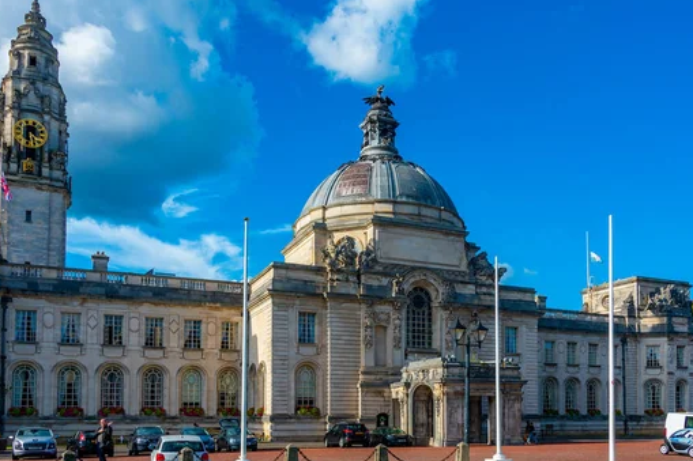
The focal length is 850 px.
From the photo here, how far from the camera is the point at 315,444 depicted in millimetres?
50615

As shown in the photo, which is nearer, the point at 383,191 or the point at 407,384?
the point at 407,384

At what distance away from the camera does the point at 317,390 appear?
55359mm

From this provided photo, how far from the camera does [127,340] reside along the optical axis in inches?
2217

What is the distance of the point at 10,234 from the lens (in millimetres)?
66685

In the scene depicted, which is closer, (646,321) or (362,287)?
(362,287)

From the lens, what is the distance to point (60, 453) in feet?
144

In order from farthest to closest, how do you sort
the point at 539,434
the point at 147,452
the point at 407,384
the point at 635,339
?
the point at 635,339
the point at 539,434
the point at 407,384
the point at 147,452

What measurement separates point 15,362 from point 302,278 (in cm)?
1845

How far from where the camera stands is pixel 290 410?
177 feet

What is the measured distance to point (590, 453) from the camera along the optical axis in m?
42.3

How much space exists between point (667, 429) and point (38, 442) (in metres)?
30.0

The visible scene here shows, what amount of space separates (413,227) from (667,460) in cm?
2690

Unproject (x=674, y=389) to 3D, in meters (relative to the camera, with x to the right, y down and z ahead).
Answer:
(27.50, 13.35, 70.75)

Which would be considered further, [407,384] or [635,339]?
[635,339]

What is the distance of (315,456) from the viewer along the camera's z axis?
129 ft

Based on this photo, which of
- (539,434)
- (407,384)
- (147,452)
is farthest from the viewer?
(539,434)

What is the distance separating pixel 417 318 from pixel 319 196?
48.2 ft

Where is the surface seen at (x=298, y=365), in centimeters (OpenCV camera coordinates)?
(-307, 869, 5500)

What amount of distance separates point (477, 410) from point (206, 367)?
18.8m

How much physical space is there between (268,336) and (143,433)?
14316mm

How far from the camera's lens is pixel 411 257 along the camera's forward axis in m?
60.1

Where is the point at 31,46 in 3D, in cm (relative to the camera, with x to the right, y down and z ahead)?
(-2554, -1493, 7008)
